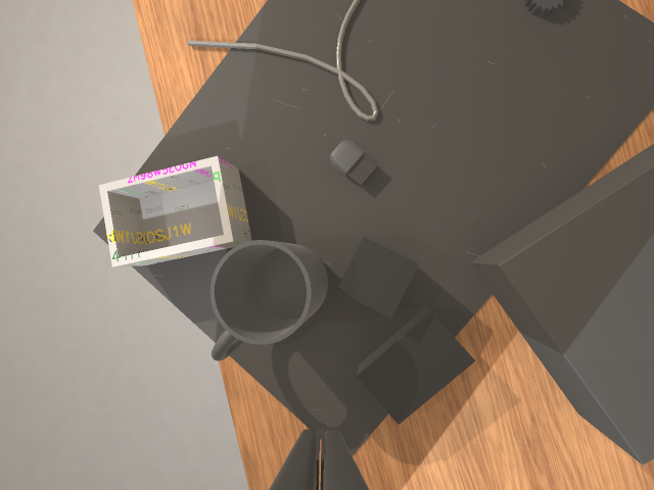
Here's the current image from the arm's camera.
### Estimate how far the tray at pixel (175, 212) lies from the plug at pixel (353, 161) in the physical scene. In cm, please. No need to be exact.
roughly 17 centimeters

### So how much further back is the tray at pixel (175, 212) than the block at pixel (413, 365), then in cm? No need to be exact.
roughly 6 centimeters

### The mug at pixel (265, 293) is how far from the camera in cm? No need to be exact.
roughly 33 centimeters

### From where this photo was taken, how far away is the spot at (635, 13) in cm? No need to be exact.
roughly 29 centimeters

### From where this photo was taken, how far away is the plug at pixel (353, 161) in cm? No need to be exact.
roughly 31 centimeters

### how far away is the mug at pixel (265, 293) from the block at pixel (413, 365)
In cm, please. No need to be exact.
roughly 14 centimeters

